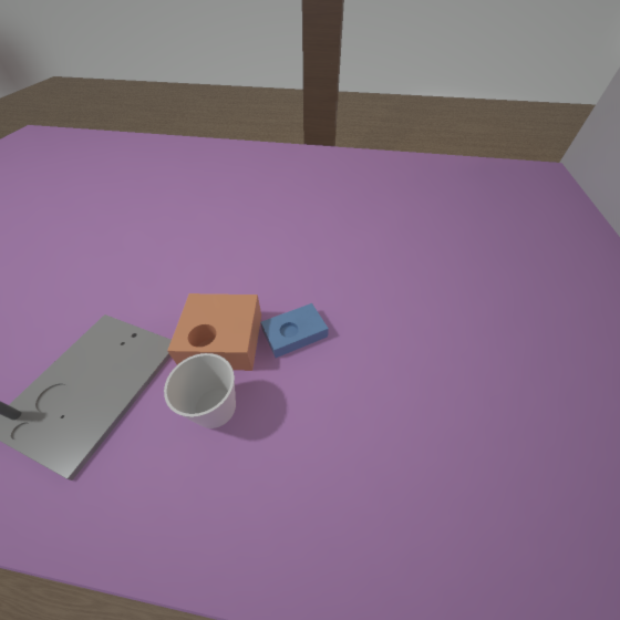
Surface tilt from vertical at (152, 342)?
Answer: 90 deg.
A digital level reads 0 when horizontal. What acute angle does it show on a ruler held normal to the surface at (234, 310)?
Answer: 90 deg.
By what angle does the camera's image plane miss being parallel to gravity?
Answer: 51 deg.
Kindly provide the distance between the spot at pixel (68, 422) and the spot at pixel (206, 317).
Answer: 219 mm.
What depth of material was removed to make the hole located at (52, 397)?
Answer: 4 mm.
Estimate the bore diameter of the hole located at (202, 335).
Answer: 40 mm.
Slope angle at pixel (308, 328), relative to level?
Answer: 1 deg.
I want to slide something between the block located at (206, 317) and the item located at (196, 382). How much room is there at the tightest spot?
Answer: 21 mm.
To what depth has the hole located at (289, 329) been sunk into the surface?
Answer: 9 mm.
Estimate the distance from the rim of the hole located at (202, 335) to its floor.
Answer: 40 mm.
